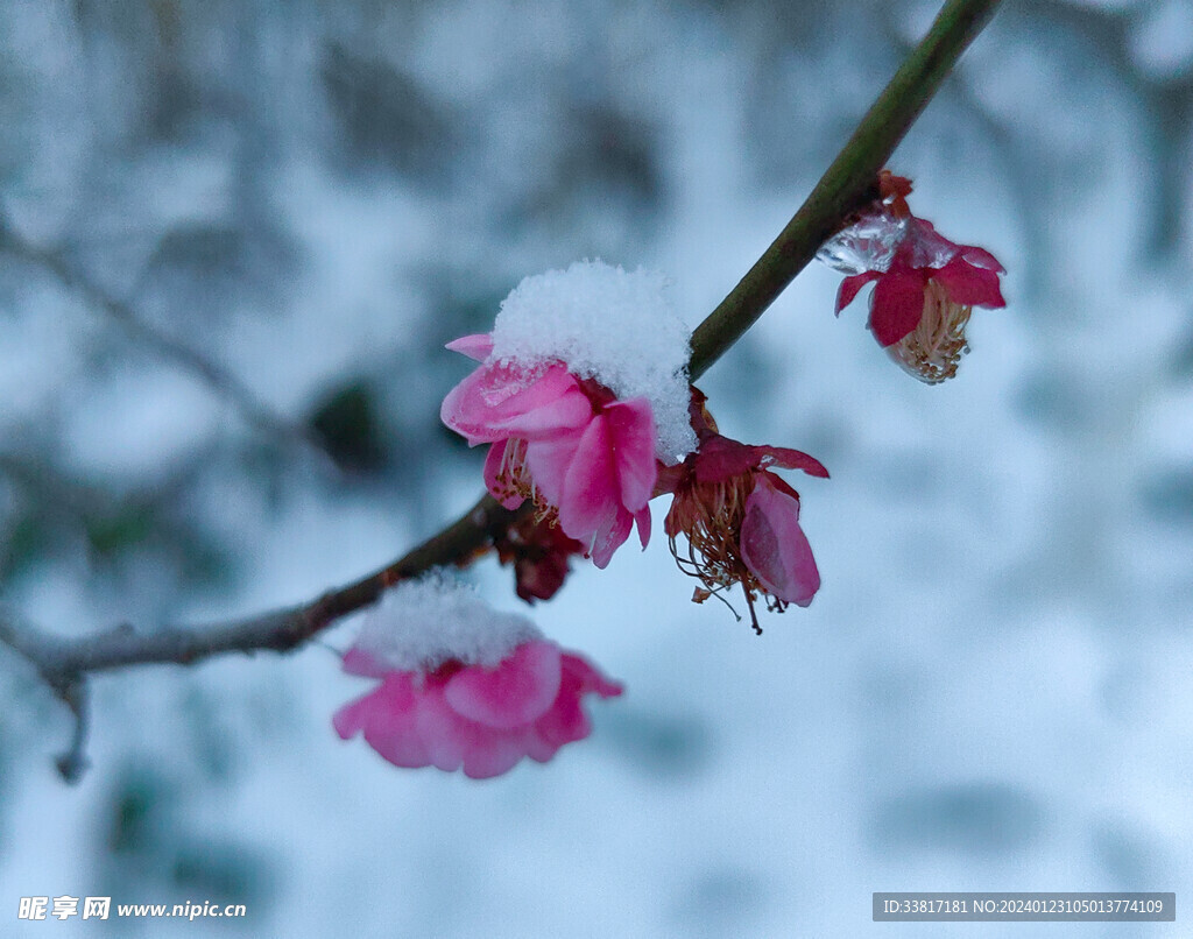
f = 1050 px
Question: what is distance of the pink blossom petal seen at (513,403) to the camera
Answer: Estimated at 8.2 cm.

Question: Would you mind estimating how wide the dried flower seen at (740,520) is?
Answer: My estimate is 1.4 cm.

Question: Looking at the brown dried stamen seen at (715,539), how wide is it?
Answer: Maybe 0.6 cm.

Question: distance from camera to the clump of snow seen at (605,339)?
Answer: I'd estimate 8.4 cm.

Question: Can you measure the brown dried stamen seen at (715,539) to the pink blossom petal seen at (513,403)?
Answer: My estimate is 2.3 cm.

